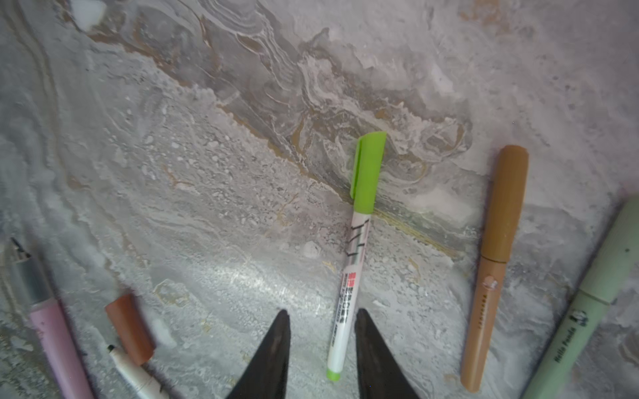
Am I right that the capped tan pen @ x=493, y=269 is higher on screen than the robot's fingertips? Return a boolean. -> true
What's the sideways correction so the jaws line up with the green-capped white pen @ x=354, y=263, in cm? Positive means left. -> -2.0
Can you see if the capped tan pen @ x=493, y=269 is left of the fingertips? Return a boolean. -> false
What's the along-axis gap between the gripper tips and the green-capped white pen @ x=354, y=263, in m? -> 0.042
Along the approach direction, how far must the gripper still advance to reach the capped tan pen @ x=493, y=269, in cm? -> 3.2
